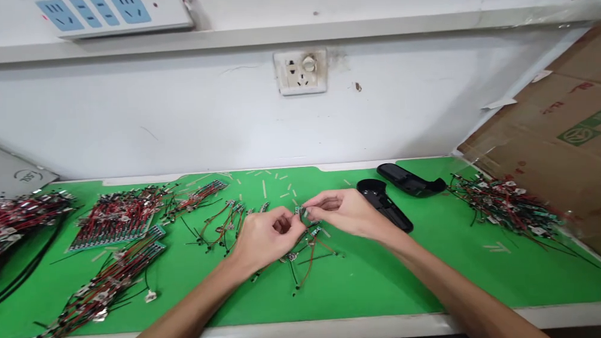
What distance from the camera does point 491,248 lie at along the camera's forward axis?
293mm

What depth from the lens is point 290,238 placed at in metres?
0.256

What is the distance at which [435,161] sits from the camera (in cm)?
57.5

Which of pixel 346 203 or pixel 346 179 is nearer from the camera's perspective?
pixel 346 203

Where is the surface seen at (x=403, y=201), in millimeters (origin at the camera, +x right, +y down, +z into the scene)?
(211, 88, 387)

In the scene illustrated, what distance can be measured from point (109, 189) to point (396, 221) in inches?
25.14

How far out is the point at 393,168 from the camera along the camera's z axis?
429mm

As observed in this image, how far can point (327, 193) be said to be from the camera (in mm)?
302

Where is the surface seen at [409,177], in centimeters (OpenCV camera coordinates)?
(24.0, 2.7, 41.7)

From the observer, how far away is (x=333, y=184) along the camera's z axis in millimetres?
435

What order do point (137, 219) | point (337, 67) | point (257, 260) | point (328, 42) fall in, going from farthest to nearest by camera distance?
point (137, 219), point (337, 67), point (328, 42), point (257, 260)

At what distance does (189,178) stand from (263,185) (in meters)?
0.198

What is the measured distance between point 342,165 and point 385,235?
0.273 metres

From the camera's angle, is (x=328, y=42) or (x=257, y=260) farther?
(x=328, y=42)

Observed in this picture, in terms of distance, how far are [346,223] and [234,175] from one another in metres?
0.325

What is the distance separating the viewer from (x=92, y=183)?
48.6 cm

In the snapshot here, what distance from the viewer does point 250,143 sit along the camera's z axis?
1.463ft

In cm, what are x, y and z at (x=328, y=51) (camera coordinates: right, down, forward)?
(4.4, -24.9, 30.6)

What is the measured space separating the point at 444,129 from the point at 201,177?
61.7 cm

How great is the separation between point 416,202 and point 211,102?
0.482 meters

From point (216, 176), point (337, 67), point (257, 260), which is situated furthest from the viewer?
point (216, 176)

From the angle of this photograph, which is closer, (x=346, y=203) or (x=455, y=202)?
(x=346, y=203)

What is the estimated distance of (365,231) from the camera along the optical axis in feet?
0.783
